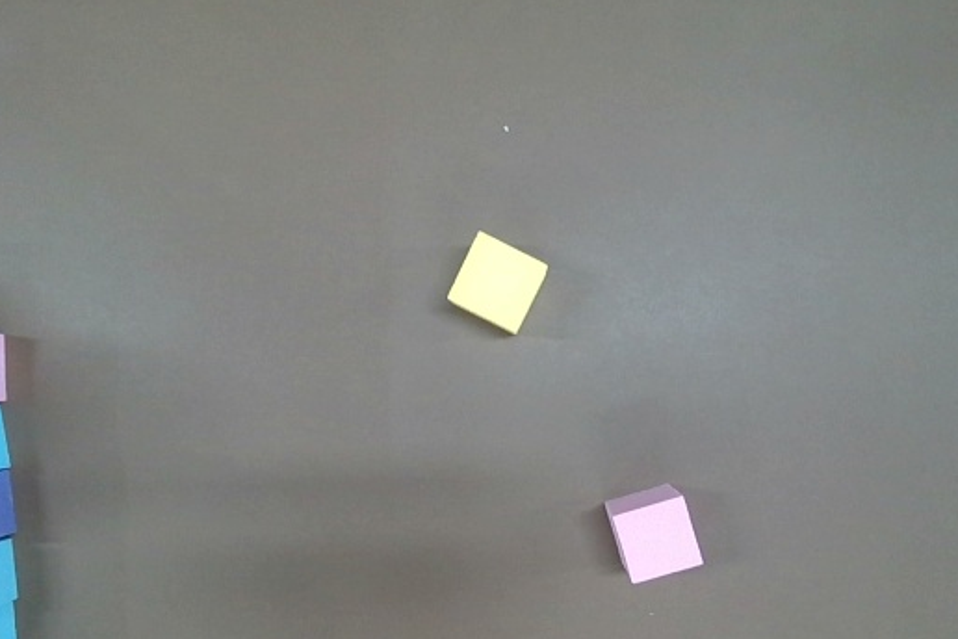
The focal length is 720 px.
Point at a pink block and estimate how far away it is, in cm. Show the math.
Pixel: (650, 521)
Opposite edges: (616, 545), (691, 522)
Apparent size = √((691 - 616)² + (545 - 522)²) = 78 px
True size ≈ 6.3 cm
Distance = focal length × true size / apparent size = 720 × 6.3 / 78 = 58.2 cm
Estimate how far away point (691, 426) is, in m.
0.636
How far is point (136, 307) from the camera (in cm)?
65.2
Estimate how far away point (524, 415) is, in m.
0.643
